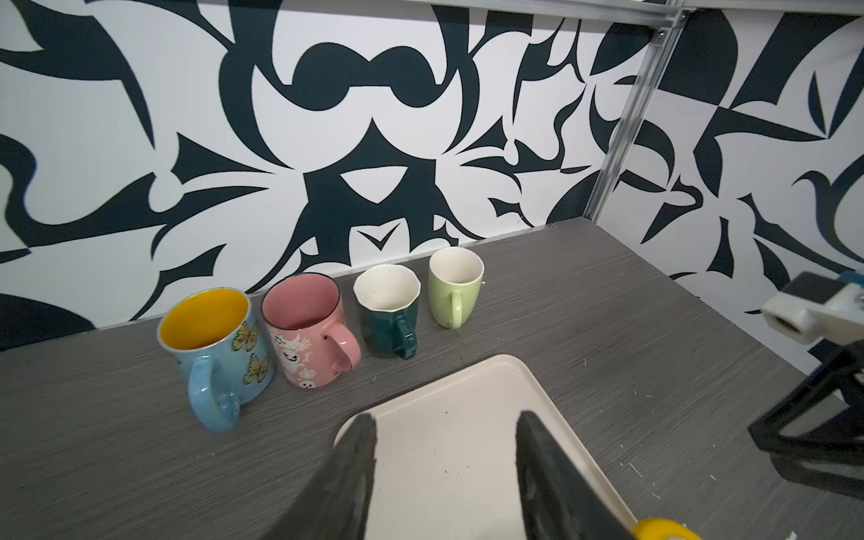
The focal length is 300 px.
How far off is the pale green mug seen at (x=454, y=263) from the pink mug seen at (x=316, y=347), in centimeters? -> Just about 23.0 centimeters.
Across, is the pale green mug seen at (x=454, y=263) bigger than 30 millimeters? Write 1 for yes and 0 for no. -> 1
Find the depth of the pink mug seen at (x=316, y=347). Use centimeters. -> I'd estimate 34.8 centimeters.
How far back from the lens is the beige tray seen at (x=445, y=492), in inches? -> Roughly 12.8 inches from the viewpoint.
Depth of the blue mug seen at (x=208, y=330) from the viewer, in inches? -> The camera is 14.2 inches from the blue mug seen at (x=208, y=330).
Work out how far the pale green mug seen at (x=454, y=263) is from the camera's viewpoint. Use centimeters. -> Around 48.2 centimeters.
